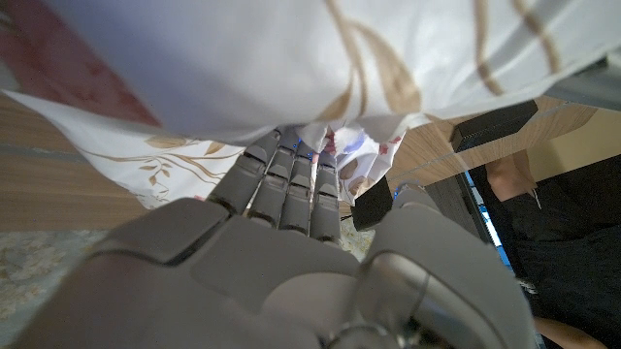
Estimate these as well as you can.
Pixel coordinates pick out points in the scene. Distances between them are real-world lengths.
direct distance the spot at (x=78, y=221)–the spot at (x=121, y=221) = 5.2 cm
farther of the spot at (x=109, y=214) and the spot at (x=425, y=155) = the spot at (x=425, y=155)
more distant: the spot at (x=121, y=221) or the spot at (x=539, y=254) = the spot at (x=539, y=254)
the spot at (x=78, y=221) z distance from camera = 33.7 cm
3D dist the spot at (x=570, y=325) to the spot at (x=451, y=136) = 137.5 cm
